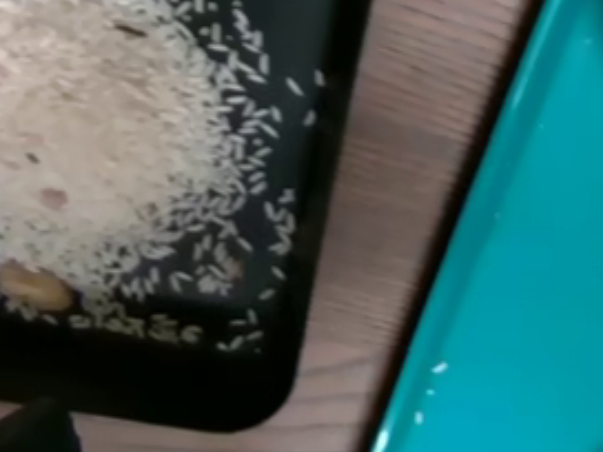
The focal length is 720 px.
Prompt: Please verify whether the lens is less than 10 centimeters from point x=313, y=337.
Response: No

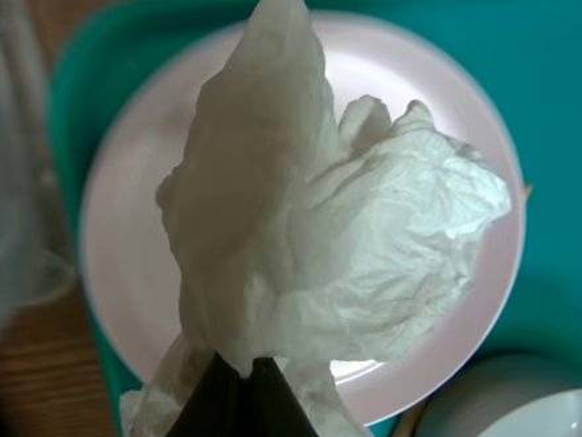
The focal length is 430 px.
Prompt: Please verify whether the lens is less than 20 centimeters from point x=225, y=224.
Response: Yes

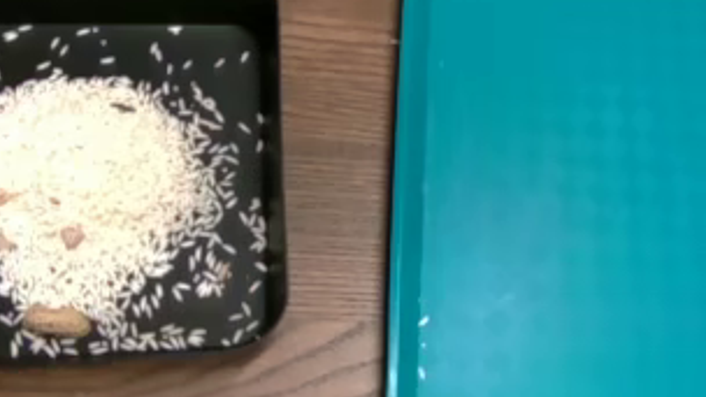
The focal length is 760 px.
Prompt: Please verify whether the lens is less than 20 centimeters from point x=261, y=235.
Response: No

